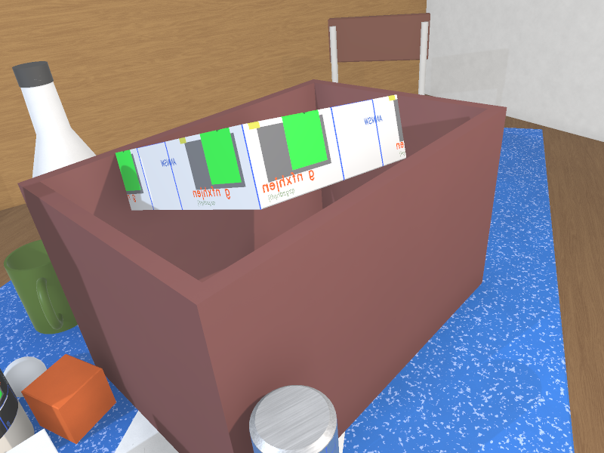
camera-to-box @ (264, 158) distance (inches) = 12.3
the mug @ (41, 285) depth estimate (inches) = 20.3
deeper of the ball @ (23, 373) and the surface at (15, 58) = surface at (15, 58)
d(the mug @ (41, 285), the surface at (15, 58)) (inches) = 93.6
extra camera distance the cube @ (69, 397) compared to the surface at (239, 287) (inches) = 6.1
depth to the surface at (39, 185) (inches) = 15.7
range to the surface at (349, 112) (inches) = 14.5
